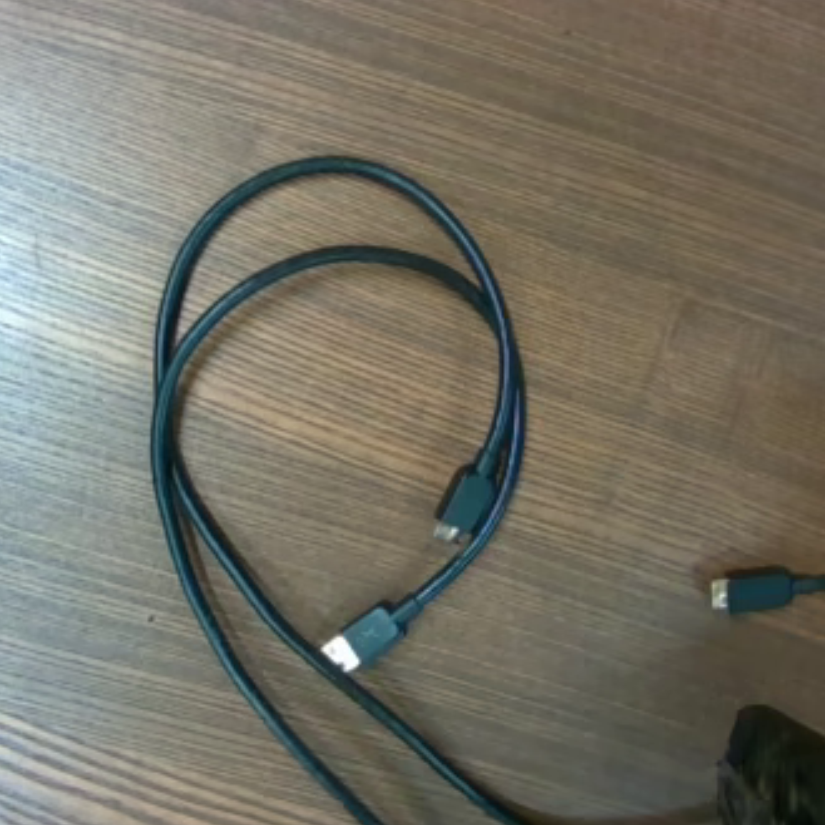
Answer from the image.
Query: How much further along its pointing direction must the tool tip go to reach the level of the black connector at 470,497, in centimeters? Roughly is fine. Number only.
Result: 17
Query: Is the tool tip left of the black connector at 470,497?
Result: yes
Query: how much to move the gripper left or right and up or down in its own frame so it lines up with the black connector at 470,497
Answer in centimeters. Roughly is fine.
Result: 4 to the right and 7 down
